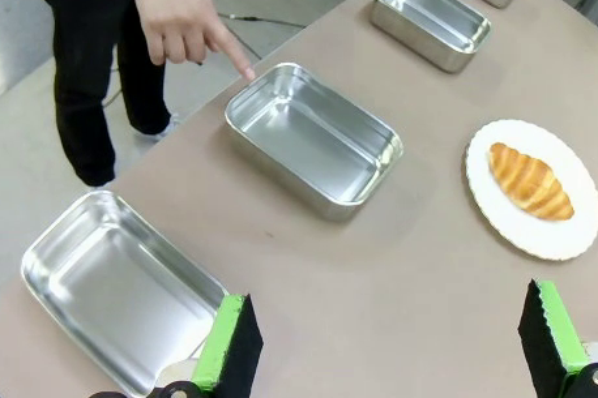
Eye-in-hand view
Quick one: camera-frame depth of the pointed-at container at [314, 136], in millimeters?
577
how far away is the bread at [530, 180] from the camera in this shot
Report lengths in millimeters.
595
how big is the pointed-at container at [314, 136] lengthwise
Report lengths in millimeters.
188
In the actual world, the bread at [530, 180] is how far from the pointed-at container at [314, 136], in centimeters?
28.7
